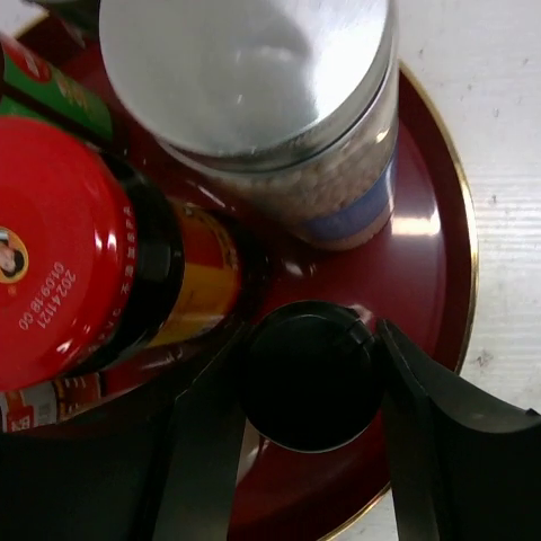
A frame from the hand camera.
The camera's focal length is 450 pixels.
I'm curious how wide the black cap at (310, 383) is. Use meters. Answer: ~0.038 m
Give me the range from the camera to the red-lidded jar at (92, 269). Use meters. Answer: ~0.099 m
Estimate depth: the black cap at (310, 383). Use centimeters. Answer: ~12.4 cm
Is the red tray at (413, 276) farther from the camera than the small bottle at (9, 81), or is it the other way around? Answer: The red tray
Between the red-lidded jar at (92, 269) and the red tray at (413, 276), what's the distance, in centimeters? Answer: ~15.5 cm
